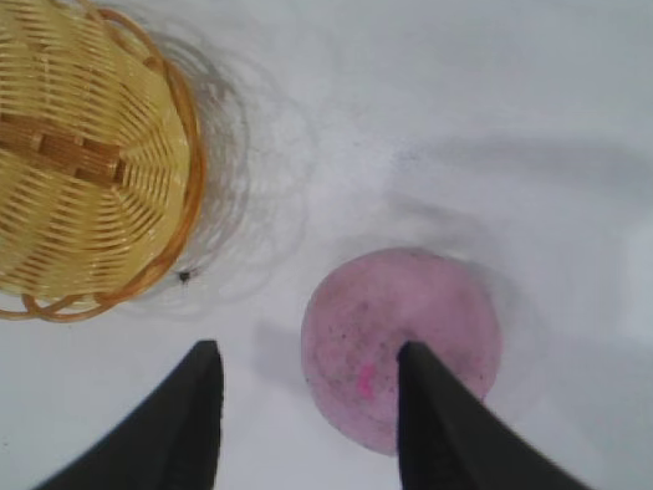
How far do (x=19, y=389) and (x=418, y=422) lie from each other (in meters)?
0.258

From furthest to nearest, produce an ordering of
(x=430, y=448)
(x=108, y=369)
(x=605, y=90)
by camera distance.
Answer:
(x=108, y=369), (x=605, y=90), (x=430, y=448)

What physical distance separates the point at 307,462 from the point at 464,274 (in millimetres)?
101

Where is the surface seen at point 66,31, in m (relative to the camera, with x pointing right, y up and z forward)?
(-0.106, 0.087, 0.256)

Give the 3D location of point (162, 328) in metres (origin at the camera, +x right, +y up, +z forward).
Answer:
(-0.073, -0.037, 0.282)

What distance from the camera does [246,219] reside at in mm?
271

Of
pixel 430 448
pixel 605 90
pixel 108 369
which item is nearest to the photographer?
pixel 430 448

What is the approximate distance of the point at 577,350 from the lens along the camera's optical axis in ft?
0.765

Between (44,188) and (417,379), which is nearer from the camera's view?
(417,379)

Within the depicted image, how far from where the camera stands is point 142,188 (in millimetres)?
247

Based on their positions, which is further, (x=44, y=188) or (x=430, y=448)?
(x=44, y=188)

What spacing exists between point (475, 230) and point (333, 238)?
0.184 ft

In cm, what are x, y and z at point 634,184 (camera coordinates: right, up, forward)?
(10.8, 2.1, 22.8)

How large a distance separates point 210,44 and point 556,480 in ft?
0.785

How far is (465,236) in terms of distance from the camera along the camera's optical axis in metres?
0.245

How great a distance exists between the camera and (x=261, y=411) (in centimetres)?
26.8

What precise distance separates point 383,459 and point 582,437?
0.240ft

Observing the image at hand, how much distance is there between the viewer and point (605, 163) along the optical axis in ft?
0.758

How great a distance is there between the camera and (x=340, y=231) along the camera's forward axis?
25.9cm

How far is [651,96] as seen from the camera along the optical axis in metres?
0.227

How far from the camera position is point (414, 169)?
25.1 centimetres

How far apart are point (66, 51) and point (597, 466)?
0.256 meters

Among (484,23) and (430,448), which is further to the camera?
(484,23)
